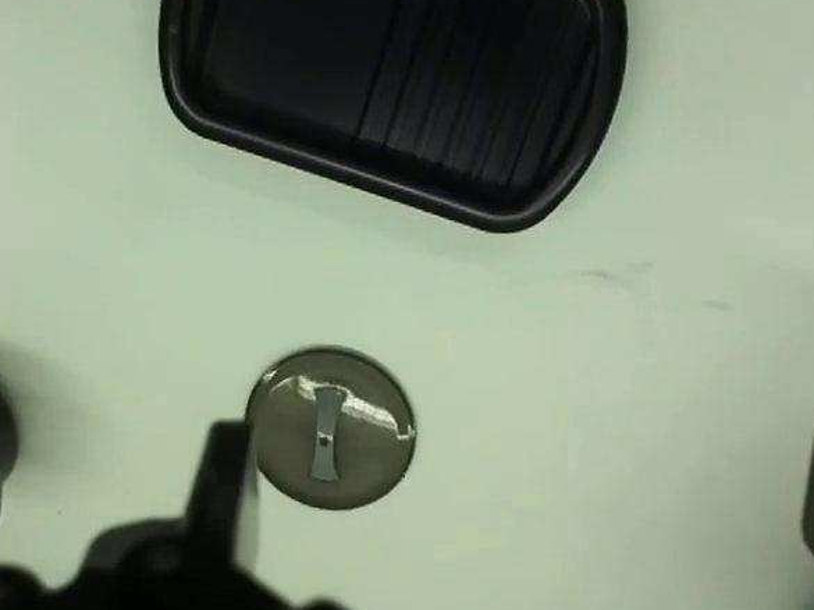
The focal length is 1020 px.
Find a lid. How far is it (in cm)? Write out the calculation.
Pixel: (331, 415)
Opposite edges: (314, 348), (350, 507)
Apparent size = sqrt((350 - 314)**2 + (507 - 348)**2) = 163 px
Real size ~ 11.2 cm
Depth = focal length * real size / apparent size = 1020 * 11.2 / 163 = 70.1 cm
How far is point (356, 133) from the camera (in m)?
0.586
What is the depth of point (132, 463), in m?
0.703
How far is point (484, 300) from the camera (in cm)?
62.0
